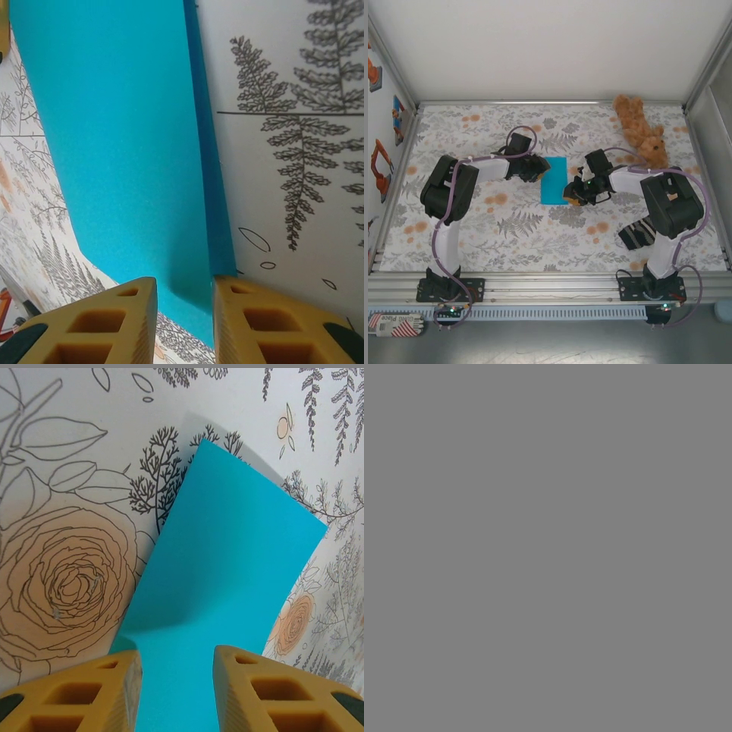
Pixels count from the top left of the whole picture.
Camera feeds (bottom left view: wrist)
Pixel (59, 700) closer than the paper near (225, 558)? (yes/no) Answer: yes
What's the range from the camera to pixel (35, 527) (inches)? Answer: around 2.4 inches
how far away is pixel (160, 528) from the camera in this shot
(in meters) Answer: around 0.083 meters
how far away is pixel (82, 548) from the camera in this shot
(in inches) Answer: around 2.7 inches
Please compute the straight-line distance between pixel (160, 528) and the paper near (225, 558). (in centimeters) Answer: around 3.1 centimeters
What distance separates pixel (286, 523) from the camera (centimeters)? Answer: around 12.3 centimeters
